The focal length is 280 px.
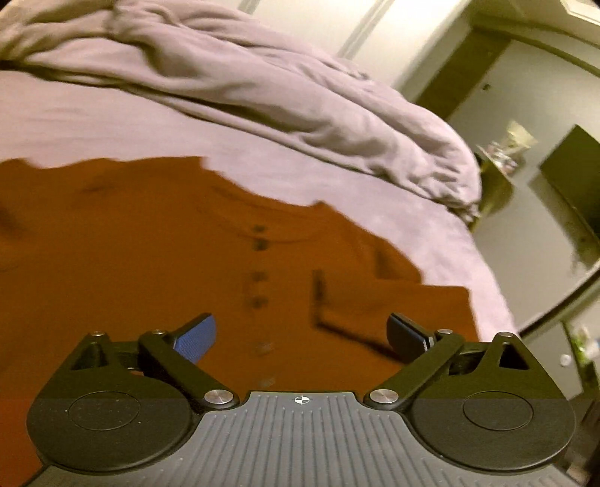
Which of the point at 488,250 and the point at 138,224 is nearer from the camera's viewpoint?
the point at 138,224

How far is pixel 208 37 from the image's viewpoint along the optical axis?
0.411 meters

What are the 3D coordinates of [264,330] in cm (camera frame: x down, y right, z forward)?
(6.8, -3.0, 22.4)

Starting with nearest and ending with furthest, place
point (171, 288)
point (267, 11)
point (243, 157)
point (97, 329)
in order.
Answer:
point (97, 329)
point (171, 288)
point (243, 157)
point (267, 11)

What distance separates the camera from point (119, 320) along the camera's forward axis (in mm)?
165

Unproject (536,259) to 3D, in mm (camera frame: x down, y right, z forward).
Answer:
(74, 1596, 1407)

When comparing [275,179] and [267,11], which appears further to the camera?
[267,11]

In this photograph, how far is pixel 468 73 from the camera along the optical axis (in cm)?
240.8

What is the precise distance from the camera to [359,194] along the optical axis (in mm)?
495

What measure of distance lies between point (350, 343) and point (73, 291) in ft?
0.809

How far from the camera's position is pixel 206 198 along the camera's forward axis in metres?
0.291

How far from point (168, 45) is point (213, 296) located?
17.74 inches

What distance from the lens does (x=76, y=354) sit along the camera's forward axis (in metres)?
0.065

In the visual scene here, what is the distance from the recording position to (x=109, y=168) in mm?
240

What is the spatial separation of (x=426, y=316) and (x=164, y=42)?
612 mm

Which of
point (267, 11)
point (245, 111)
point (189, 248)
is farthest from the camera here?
point (267, 11)

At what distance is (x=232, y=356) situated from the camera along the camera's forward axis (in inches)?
7.66

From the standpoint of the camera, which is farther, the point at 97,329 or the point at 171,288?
the point at 171,288

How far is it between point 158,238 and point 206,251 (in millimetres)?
46

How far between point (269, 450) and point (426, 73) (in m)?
4.217

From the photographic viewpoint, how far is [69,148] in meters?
0.237

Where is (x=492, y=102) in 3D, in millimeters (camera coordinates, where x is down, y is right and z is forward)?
(-1469, 1920, 2044)

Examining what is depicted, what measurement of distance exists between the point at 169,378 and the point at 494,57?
3.684 meters
